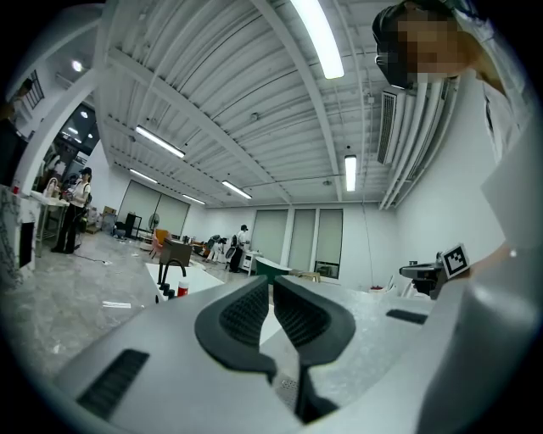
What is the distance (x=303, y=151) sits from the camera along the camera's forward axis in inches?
90.25

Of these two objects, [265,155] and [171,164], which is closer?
[265,155]

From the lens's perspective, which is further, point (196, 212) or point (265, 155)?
point (196, 212)

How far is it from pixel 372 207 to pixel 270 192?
329.7 cm

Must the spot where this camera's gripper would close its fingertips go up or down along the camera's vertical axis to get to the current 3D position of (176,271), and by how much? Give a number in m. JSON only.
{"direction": "down", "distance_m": 0.618}

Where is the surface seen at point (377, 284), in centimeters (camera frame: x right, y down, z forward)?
(287.5, 186.3, 259.2)

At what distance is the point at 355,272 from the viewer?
2995 mm

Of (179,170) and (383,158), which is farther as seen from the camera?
(179,170)

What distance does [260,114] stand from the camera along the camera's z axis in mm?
1663

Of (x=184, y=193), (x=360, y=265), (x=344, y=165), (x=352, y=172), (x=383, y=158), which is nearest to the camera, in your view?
(x=383, y=158)

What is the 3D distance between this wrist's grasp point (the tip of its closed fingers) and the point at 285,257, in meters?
4.365

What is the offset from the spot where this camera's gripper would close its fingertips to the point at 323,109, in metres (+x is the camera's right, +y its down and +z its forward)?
(0.652, -1.349, 1.131)

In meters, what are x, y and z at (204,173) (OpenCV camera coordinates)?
(-2.051, -1.326, 3.699)

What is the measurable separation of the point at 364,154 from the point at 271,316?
9.230ft

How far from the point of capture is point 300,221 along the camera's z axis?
446.0 cm

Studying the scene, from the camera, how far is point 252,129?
77.04 inches

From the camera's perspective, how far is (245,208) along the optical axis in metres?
5.678

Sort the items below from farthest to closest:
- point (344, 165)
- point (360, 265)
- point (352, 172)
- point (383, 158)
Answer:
point (360, 265) → point (344, 165) → point (352, 172) → point (383, 158)

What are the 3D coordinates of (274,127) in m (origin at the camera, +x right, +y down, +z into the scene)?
(0.076, -1.439, 1.861)

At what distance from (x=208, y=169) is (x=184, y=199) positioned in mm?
2712

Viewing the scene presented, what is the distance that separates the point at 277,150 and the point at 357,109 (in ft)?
5.108

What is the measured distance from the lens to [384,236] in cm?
283.6

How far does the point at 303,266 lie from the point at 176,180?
5698 mm

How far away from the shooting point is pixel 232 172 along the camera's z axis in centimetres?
347.8

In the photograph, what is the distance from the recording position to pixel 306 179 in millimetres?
3026

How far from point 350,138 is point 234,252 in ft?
14.387

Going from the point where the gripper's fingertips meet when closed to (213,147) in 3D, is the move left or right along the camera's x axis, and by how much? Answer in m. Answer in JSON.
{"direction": "left", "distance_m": 1.245}
